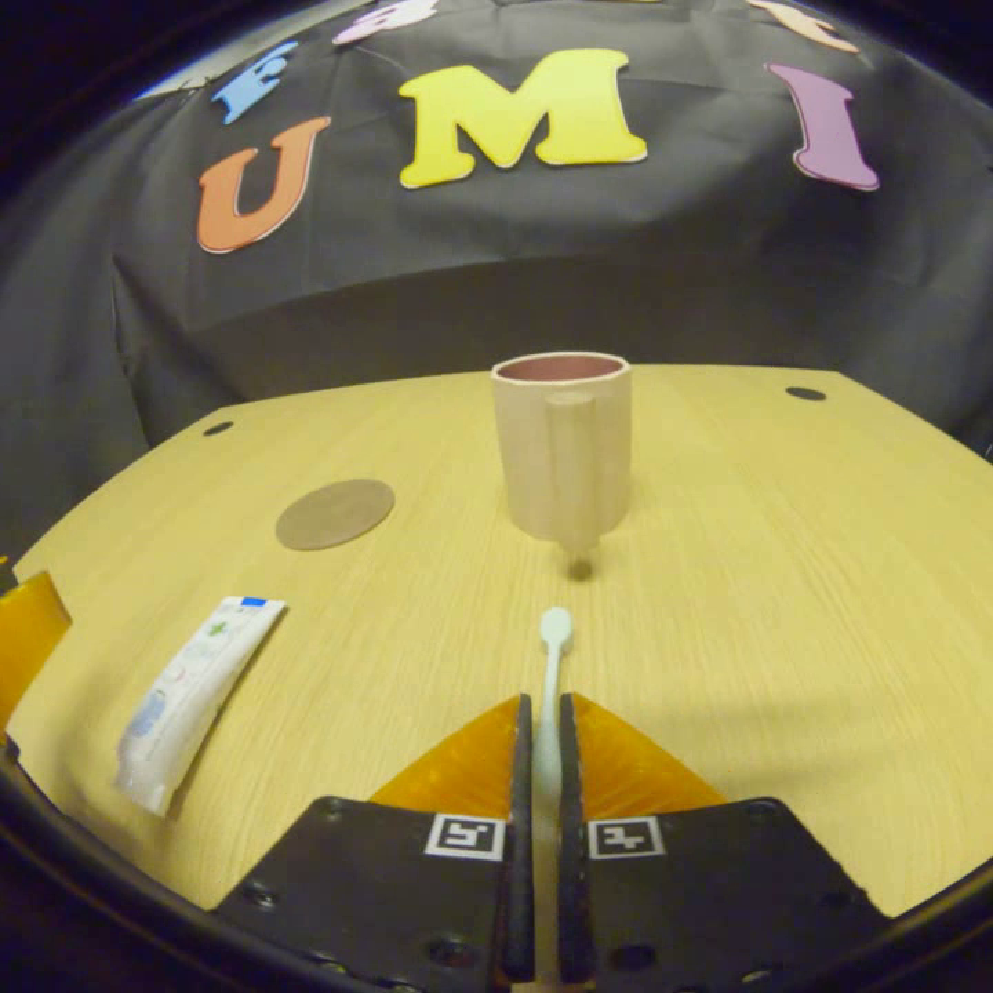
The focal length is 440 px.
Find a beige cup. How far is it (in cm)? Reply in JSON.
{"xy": [562, 444], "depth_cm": 18.4}
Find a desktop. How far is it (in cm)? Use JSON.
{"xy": [841, 579], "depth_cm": 20.3}
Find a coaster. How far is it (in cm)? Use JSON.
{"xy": [335, 513], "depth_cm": 29.8}
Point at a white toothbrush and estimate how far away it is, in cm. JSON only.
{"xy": [552, 647], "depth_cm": 17.8}
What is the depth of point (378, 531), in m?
0.274
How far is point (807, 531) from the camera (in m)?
0.242
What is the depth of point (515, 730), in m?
0.118
